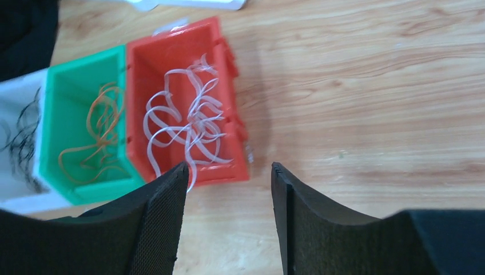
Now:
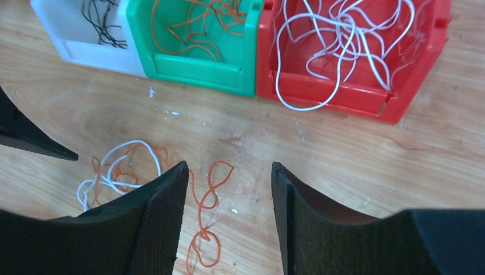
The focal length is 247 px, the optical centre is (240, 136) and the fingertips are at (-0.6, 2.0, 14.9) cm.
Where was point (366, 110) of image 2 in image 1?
[225, 177]
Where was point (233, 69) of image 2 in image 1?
[127, 181]
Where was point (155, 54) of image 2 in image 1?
[74, 188]
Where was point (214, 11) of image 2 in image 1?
[106, 143]
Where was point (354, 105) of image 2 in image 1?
[216, 176]
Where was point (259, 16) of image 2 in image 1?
[125, 147]
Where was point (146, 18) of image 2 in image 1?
[57, 168]
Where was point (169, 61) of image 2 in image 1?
[84, 191]
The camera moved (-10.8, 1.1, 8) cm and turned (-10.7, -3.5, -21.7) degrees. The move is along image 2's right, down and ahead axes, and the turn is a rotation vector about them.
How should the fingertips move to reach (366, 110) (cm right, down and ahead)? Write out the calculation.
In image 1: (225, 177)
Lens distortion: small
With the camera's turn undone = (225, 177) rotated by (10.7, 3.5, 21.7) degrees = (235, 126)
Shift in x = 235 - 366 = -131 px
Pixels from centre = 235 - 240 = -5 px
Depth = (focal length * move right - pixels from centre * move ahead) / shift = (247 * (-10.8) - (-5) * 8) / (-131) = (-2667.6 - (-40)) / (-131) = -2627.6 / (-131) = 20.1 cm
Right of the camera = (x - centre x) * depth / focal length = (366 - 240) * 20.1 / 247 = 10.3 cm
Down from the camera = (y - centre y) * depth / focal length = (110 - 136) * 20.1 / 247 = -2.1 cm
Offset = (right, down, depth) - fingertips = (10.3, -2.1, 20.1) - (-0.6, 2.0, 14.9) = (10.9, -4.1, 5.2) cm
If I closed now, would that point be between the fingertips? no
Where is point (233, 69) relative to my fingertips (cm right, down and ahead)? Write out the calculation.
In image 1: (127, 181)
Lens distortion: small
With the camera's turn undone = (127, 181) rotated by (10.7, 3.5, 21.7) degrees = (145, 94)
Shift in x = 145 - 233 = -88 px
Pixels from centre = 145 - 240 = -95 px
Depth = (focal length * move right - pixels from centre * move ahead) / shift = (247 * (-10.8) - (-95) * 8) / (-88) = (-2667.6 - (-760)) / (-88) = -1907.6 / (-88) = 21.7 cm
Right of the camera = (x - centre x) * depth / focal length = (233 - 240) * 21.7 / 247 = -0.6 cm
Down from the camera = (y - centre y) * depth / focal length = (69 - 136) * 21.7 / 247 = -5.9 cm
Offset = (right, down, depth) - fingertips = (-0.6, -5.9, 21.7) - (-0.6, 2.0, 14.9) = (0.0, -7.9, 6.8) cm
If I closed now, would that point be between the fingertips? no
